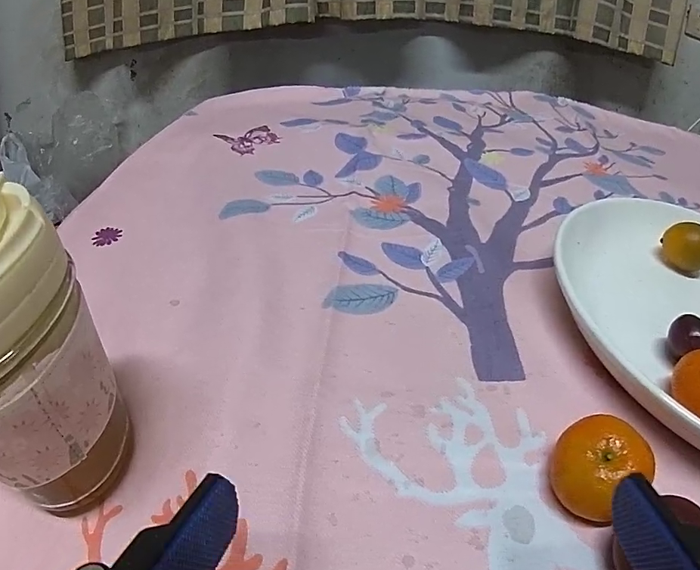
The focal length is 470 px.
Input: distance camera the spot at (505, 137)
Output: around 46.5 cm
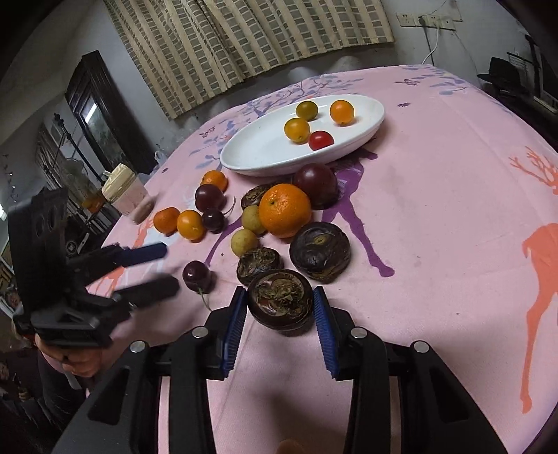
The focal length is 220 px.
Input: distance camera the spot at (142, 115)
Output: around 121.5 cm
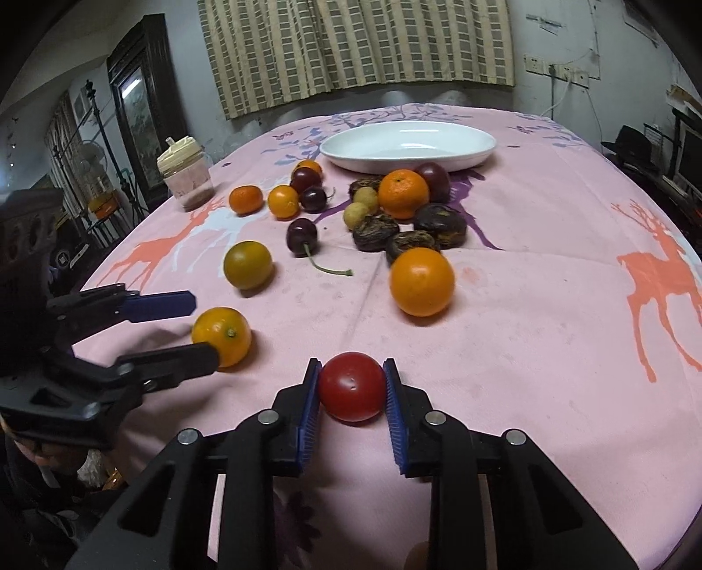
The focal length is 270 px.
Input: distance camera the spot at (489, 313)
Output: around 14.1 cm
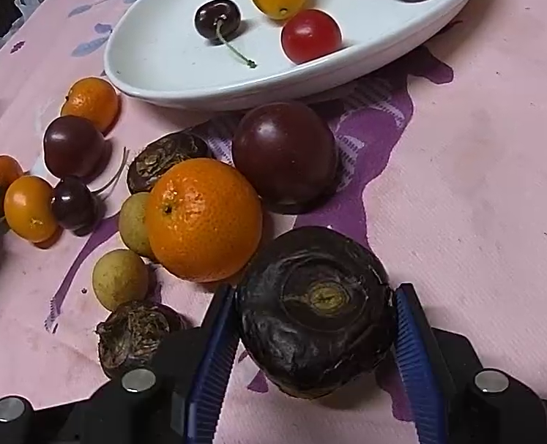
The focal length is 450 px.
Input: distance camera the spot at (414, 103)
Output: around 18.7 cm
